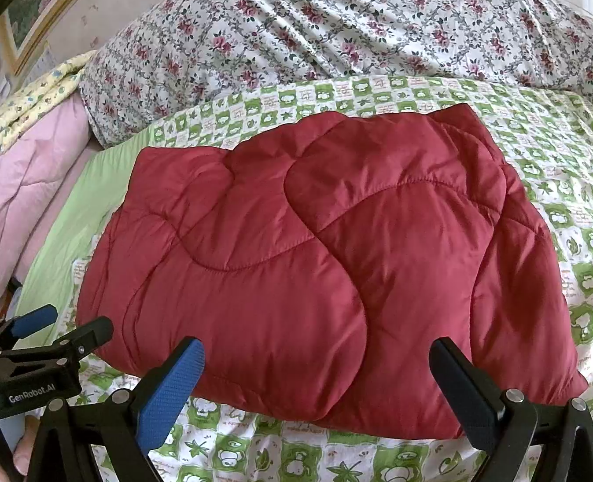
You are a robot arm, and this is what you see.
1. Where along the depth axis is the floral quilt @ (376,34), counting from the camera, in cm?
42.8 centimetres.
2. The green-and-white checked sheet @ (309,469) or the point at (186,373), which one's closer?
The point at (186,373).
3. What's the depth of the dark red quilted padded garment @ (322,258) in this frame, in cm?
17.0 centimetres.
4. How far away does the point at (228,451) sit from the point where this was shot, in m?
0.195 metres.
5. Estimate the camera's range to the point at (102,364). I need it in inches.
10.6 inches.
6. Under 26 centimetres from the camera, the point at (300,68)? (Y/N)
N.
